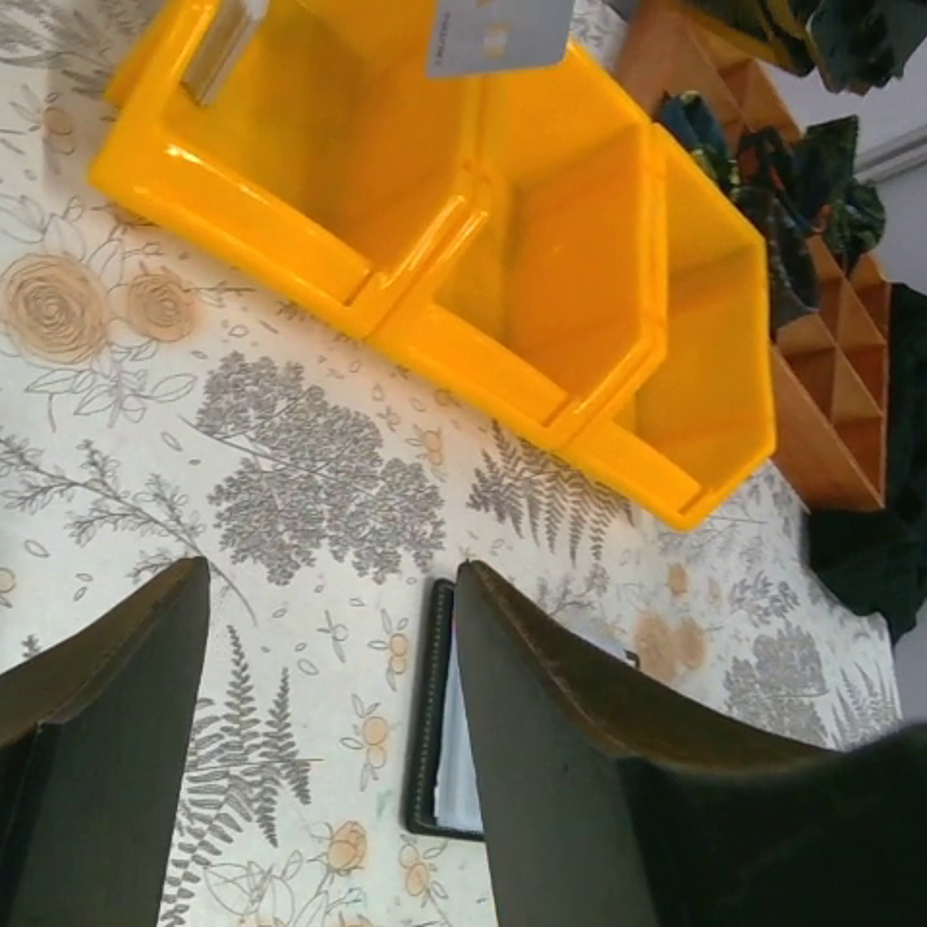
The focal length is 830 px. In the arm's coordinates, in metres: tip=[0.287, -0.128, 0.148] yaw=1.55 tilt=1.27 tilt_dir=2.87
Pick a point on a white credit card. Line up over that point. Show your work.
White credit card: at (503, 47)
Going straight down, the gripper lands at: (47, 643)
Gap right in the picture: about 0.092 m
Gap up in the picture: about 0.200 m
Picture right, in the arm's axes = (cos(yaw), sin(yaw)) = (cos(1.55), sin(1.55)) = (0.021, 1.000)
Picture up, in the arm's axes = (-sin(yaw), cos(yaw)) = (-1.000, 0.021)
Move = gap right * picture right + gap up * picture up = 0.092 * (0.021, 1.000) + 0.200 * (-1.000, 0.021) = (-0.198, 0.096) m
Target = tip + move = (0.287, -0.128) + (-0.198, 0.096) = (0.089, -0.032) m
Distance to move = sqrt((-0.198)^2 + 0.096^2) = 0.220 m
Already lined up (within 0.02 m)? 0.220 >= 0.02, so no
